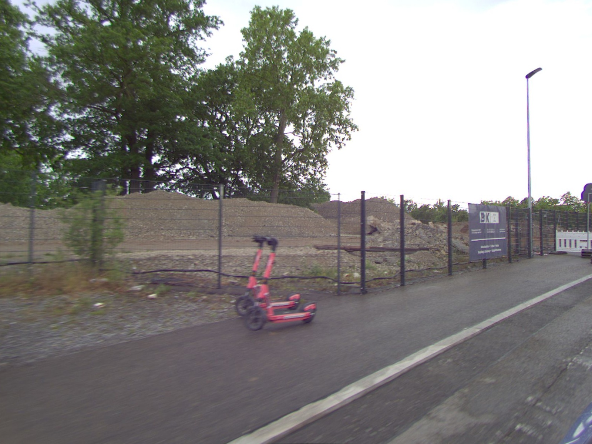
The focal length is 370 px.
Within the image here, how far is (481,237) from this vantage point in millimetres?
11594

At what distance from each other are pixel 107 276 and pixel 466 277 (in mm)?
8481

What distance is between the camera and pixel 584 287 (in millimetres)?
8170

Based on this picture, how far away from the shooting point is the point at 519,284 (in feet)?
27.4

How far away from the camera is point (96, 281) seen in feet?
23.2

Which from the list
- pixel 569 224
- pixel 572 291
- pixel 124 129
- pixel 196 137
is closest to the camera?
pixel 572 291

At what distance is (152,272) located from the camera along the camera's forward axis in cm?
861

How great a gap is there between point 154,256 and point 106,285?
2.27 meters

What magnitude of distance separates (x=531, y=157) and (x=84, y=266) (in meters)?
17.5

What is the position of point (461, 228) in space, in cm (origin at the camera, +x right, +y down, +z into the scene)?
(491, 17, 1069)

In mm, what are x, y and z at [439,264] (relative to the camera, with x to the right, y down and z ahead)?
(4732, 1336, 11913)

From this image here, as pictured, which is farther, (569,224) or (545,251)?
(569,224)

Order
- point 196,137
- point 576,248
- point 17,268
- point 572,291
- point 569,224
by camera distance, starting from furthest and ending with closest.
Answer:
point 196,137, point 569,224, point 576,248, point 572,291, point 17,268

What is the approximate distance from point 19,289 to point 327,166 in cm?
3554

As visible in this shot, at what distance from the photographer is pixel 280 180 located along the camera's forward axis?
4243 centimetres

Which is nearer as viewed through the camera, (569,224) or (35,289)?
(35,289)

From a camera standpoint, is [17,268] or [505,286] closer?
[17,268]

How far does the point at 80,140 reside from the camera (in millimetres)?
34010

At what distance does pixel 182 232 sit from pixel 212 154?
1176 cm

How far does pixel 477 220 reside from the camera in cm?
1139

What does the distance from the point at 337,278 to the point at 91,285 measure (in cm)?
533

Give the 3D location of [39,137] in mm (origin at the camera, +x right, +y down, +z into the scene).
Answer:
(-23180, -7375, 34117)

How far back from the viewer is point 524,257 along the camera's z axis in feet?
48.0
